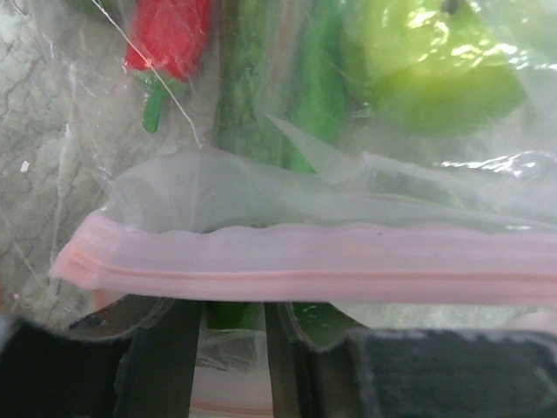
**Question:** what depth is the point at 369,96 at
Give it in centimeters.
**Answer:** 17.1 centimeters

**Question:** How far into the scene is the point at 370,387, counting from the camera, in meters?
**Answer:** 0.031 meters

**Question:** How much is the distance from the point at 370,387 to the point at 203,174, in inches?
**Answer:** 5.0 inches

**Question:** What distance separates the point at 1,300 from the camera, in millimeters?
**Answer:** 126 millimeters

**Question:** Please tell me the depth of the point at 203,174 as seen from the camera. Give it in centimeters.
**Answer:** 15.0 centimeters

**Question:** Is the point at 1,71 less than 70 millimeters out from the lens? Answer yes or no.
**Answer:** no

